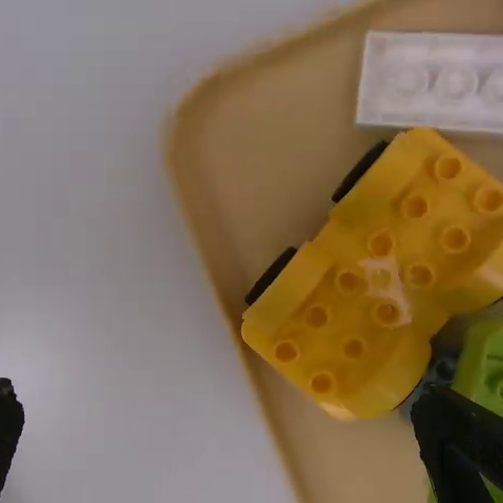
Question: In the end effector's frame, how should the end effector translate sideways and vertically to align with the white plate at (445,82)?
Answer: Right by 3.3 inches and up by 2.5 inches

